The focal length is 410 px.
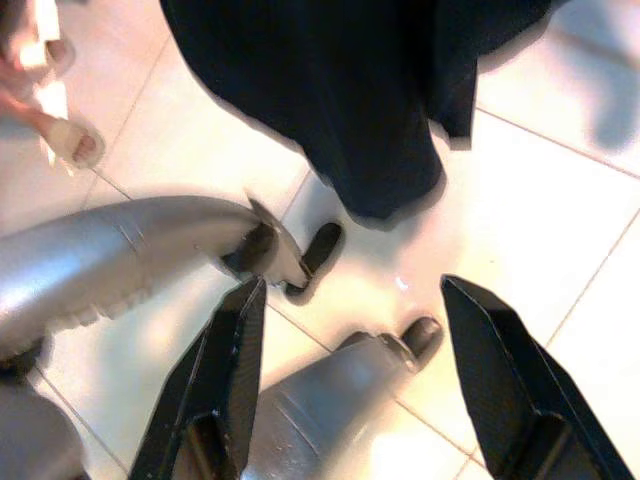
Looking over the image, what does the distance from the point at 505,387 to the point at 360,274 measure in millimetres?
695

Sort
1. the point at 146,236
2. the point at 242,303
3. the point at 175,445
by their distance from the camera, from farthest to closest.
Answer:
the point at 146,236 → the point at 242,303 → the point at 175,445

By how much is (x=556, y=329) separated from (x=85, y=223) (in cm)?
71.1

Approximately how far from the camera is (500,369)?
0.079 meters

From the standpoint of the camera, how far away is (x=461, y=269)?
0.724 meters

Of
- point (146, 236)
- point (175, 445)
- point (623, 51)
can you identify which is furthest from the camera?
point (623, 51)

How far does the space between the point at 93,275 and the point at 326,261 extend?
523 millimetres

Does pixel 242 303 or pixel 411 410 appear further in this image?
pixel 411 410

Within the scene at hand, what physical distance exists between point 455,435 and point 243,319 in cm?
74.6

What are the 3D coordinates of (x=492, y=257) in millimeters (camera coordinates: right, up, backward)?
(307, -43, -716)

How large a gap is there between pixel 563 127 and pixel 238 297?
781 millimetres

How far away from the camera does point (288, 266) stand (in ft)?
2.116

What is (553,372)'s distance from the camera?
7.3cm

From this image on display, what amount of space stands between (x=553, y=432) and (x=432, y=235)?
69.4 centimetres

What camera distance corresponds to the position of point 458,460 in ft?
2.281

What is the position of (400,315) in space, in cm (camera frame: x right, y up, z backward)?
(14.7, -15.1, -73.9)

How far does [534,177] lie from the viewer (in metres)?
0.711

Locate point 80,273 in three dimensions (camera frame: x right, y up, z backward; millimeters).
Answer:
(-175, -29, -292)

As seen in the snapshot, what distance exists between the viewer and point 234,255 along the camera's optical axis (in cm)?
48.2

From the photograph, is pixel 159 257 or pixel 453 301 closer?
pixel 453 301

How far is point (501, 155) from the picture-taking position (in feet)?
2.393

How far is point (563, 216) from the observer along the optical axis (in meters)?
0.693
